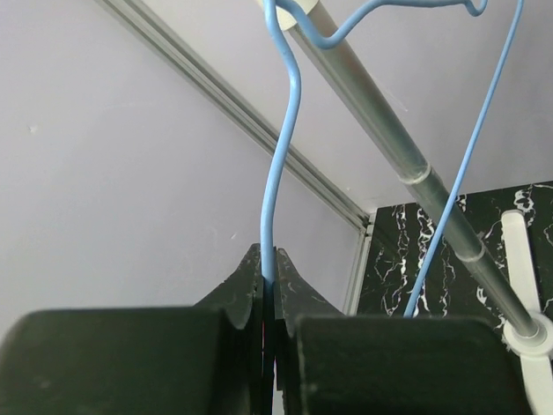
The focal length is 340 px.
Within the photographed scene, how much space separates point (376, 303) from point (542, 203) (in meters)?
0.312

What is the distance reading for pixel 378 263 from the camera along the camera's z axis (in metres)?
0.678

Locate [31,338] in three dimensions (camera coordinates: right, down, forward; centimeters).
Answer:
(-2.3, 1.2, 3.2)

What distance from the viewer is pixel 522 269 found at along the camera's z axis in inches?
18.84

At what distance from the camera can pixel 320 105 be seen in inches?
21.29

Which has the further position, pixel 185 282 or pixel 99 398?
pixel 185 282

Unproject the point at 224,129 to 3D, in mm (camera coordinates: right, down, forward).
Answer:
(-88, -132, 577)

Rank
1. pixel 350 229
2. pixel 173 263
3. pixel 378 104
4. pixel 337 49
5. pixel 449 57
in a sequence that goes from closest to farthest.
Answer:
pixel 337 49, pixel 378 104, pixel 449 57, pixel 173 263, pixel 350 229

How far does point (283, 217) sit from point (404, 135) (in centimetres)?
44.2

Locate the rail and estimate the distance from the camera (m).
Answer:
(381, 127), 0.202 m

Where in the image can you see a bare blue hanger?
(280,153)

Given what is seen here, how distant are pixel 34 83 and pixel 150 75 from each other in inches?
5.83

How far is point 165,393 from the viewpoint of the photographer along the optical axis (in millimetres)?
30

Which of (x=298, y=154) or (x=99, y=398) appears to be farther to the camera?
(x=298, y=154)

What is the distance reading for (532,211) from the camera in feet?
1.730

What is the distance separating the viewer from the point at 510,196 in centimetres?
56.5

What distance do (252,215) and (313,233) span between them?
15.5 cm

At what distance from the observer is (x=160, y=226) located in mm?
483

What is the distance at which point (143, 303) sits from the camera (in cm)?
45.3
